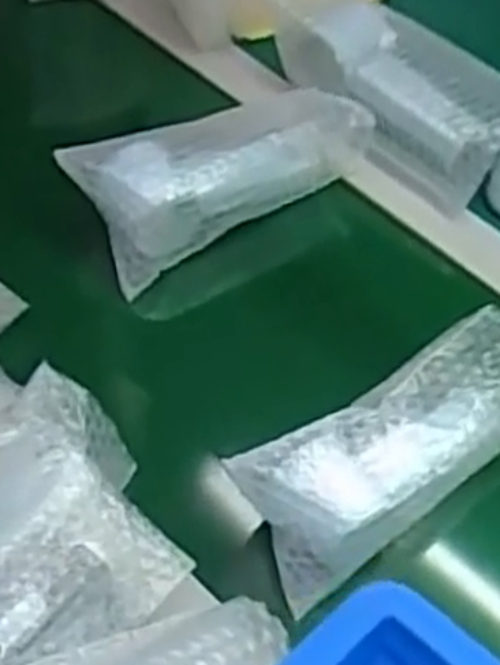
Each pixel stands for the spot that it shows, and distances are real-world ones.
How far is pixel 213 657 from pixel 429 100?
474mm

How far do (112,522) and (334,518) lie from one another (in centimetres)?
12.0

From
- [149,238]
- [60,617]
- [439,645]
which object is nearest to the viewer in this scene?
[439,645]

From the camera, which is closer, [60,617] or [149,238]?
[60,617]

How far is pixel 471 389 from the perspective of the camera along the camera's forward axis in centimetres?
61.1

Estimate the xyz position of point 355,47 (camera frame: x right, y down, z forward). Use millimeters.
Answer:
(76, -202, 800)

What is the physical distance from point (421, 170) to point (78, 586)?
0.414 m

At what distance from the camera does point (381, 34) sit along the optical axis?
0.808 metres

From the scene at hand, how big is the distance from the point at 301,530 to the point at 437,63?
0.382 metres

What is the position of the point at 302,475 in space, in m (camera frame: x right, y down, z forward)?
(0.029, 0.078, 0.562)

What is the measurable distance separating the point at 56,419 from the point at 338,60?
0.360m

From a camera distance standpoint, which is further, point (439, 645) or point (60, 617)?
point (60, 617)

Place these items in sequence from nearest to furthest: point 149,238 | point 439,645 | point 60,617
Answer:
point 439,645, point 60,617, point 149,238

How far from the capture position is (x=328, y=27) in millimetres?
803

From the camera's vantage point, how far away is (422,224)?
2.649ft

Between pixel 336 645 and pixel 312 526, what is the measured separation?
0.546 ft

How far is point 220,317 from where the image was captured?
81.2 centimetres

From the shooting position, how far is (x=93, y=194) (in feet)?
2.366

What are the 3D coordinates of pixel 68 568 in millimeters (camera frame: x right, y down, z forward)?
(-95, 123, 532)

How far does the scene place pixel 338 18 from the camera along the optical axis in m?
0.822

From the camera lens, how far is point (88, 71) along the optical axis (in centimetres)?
94.9

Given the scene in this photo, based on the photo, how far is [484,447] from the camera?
2.001 feet
